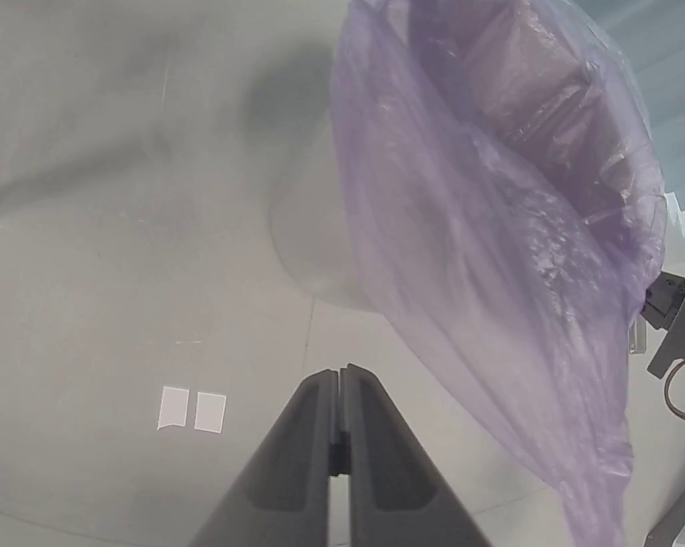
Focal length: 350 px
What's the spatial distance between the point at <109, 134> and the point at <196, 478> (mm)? Approximately 313 mm
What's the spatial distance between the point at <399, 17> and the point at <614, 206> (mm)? Approximately 183 mm
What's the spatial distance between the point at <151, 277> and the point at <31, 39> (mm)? Approximately 279 mm
